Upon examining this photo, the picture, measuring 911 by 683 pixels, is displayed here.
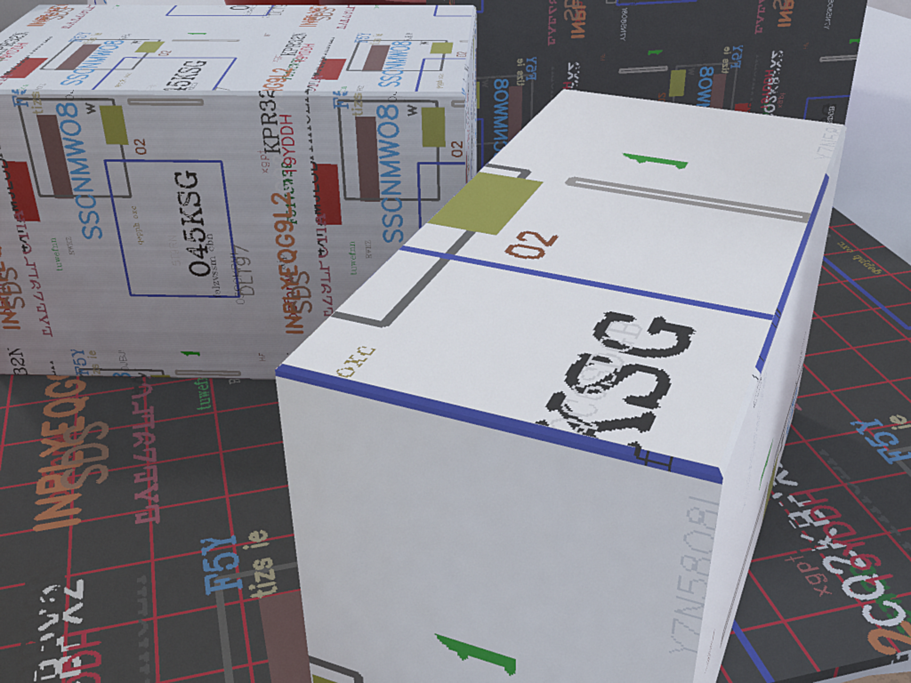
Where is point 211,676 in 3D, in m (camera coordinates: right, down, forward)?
(-0.044, 0.060, 0.197)

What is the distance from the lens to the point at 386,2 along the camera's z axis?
40.3 centimetres

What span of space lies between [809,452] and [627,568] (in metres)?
0.121

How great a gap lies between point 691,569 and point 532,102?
0.219 meters

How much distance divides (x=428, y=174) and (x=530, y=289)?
0.084m

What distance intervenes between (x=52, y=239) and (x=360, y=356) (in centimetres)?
13.6

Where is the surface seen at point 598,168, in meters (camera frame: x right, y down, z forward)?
(0.027, -0.033, 0.207)

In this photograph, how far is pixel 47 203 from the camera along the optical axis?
0.833 ft

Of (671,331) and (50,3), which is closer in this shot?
(671,331)

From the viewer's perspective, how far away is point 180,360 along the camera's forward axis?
0.275 meters

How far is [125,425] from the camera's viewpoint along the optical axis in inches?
10.30

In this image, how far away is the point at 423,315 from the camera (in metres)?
0.162

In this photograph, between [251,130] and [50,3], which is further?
[50,3]

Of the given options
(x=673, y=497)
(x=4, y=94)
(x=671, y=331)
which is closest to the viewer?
(x=673, y=497)

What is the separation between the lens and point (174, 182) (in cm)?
24.9

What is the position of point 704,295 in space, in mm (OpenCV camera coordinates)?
(37, -7, 166)

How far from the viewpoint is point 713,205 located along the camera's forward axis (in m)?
0.193

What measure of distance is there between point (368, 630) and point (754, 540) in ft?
0.282

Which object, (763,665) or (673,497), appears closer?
(673,497)

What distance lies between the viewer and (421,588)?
162 millimetres

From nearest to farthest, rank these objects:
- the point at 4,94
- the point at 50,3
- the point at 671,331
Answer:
the point at 671,331 → the point at 4,94 → the point at 50,3

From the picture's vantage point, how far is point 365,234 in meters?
0.254
